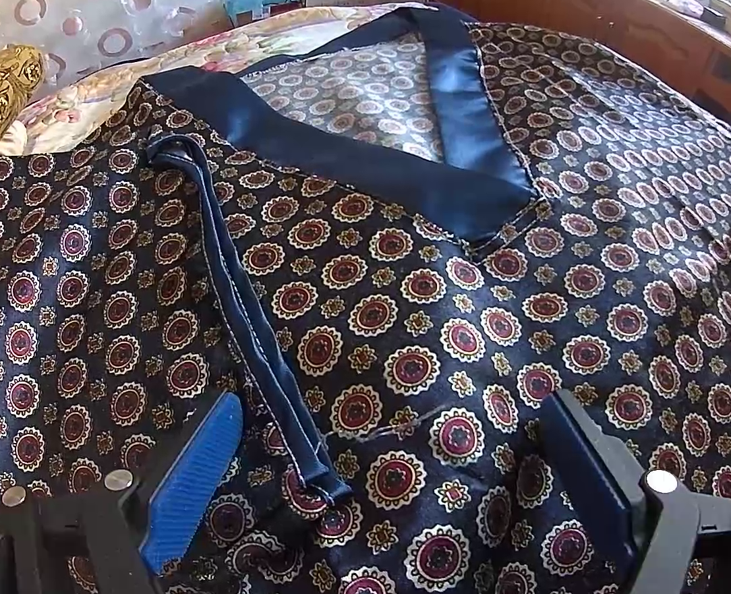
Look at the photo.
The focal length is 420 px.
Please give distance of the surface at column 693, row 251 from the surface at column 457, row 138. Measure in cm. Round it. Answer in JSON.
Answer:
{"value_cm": 13}
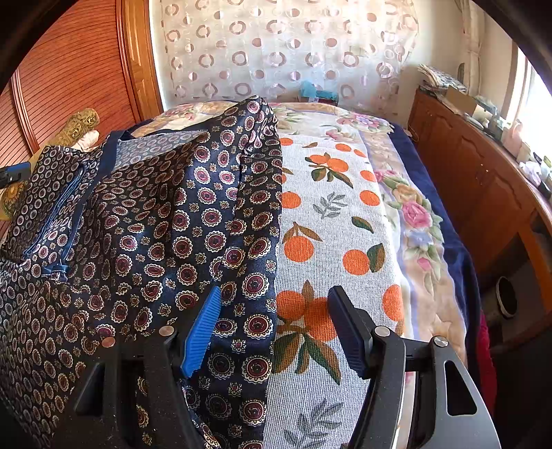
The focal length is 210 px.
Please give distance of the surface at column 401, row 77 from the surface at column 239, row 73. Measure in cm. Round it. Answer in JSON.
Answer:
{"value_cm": 140}
